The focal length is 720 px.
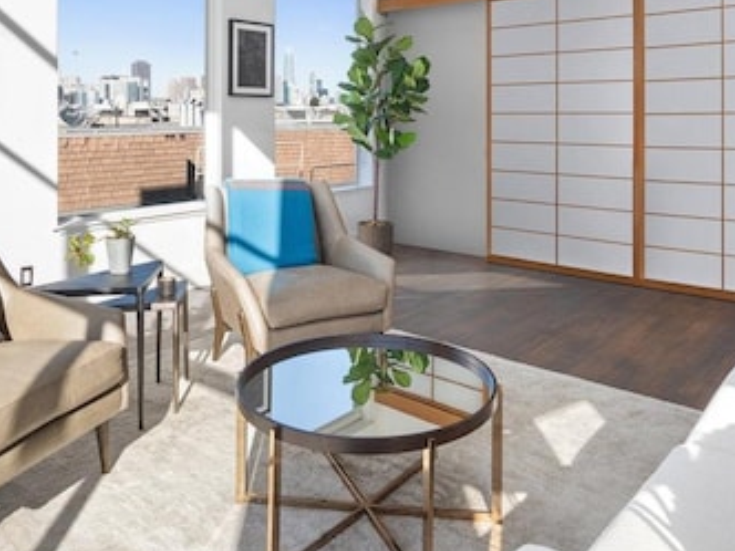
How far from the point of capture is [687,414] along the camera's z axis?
289 centimetres

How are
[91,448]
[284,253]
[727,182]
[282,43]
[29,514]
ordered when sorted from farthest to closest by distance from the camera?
[282,43], [727,182], [284,253], [91,448], [29,514]

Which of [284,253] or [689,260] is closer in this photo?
[284,253]

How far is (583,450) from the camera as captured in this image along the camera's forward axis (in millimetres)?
2593

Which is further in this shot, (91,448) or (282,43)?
(282,43)

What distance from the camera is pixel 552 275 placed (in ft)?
17.9

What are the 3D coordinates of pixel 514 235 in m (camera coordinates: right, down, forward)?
(1.20, -0.33, 5.87)

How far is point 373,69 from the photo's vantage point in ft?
19.3

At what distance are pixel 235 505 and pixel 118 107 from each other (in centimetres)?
316

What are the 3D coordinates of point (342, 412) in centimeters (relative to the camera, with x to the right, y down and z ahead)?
(-7, 39, 212)

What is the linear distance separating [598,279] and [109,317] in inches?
150

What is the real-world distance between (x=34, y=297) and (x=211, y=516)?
0.98 m

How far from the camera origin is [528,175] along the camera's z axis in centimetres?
575

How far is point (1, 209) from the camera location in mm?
3960

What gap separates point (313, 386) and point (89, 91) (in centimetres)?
301

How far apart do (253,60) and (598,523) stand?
410 cm

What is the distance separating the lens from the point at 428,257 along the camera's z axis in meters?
6.13

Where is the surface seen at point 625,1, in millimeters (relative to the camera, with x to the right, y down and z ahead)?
(1820, -1937, 4932)

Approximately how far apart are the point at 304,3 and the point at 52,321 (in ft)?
13.4

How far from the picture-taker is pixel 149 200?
4.84 m

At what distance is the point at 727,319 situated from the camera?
4.28m

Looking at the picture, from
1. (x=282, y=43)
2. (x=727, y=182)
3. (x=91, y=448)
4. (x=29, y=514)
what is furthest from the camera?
(x=282, y=43)
